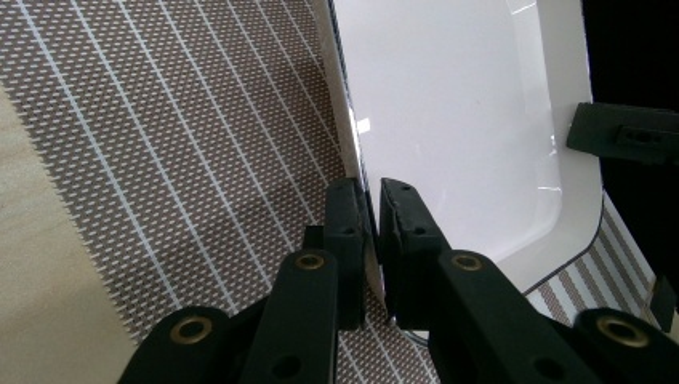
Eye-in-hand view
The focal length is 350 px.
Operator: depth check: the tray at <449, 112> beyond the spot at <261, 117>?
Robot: yes
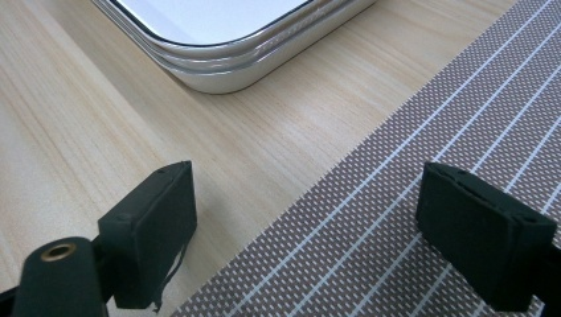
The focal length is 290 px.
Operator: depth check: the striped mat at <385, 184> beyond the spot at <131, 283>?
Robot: yes
